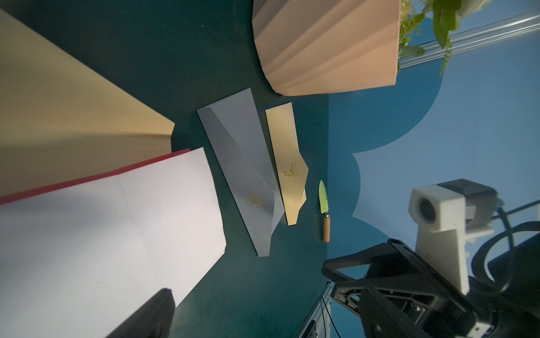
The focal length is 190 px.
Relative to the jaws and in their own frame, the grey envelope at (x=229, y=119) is 4.7 cm left, 4.4 cm up and 18.4 cm forward.
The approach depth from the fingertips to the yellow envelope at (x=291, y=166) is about 25.5 cm.
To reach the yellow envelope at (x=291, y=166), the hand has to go right.
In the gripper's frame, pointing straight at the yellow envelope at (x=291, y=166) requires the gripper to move down.
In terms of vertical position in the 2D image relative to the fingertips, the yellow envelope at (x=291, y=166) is further up.
